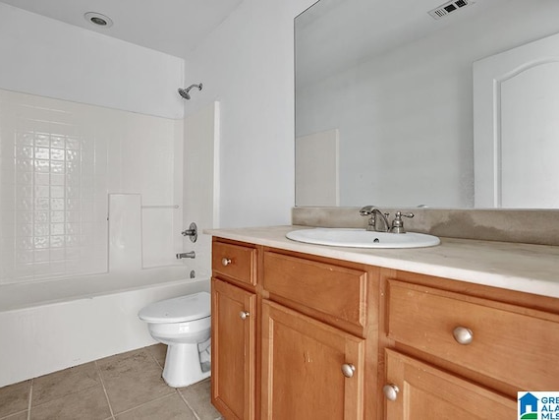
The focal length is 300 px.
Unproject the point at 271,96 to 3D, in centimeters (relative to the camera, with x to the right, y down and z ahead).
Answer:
(-5, -69, 181)

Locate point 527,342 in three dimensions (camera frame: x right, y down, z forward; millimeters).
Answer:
(405, 217, 491)

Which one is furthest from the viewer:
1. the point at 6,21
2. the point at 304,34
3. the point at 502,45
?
the point at 6,21

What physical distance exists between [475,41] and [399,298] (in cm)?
95

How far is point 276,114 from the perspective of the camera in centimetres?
177

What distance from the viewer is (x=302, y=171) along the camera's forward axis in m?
1.61

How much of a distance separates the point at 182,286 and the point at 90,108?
1.66m

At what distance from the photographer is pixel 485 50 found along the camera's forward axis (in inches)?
39.7

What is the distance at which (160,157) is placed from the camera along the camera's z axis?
9.29ft

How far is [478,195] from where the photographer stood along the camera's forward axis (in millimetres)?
1008

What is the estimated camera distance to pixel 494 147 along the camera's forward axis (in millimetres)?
980

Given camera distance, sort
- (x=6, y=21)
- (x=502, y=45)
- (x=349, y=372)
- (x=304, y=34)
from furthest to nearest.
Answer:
(x=6, y=21) > (x=304, y=34) > (x=502, y=45) > (x=349, y=372)

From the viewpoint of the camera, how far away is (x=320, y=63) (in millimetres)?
1553

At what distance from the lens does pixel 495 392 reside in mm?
528

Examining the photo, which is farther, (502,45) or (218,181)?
(218,181)

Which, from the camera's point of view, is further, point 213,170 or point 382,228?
point 213,170

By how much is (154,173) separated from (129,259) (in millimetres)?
812

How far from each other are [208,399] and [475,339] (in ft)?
4.79

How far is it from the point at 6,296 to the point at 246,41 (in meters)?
2.43

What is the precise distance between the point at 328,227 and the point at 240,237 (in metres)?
0.52

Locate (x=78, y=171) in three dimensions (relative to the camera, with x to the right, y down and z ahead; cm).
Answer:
(-164, -31, 241)

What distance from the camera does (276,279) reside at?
3.26ft

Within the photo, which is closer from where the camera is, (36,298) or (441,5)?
(441,5)
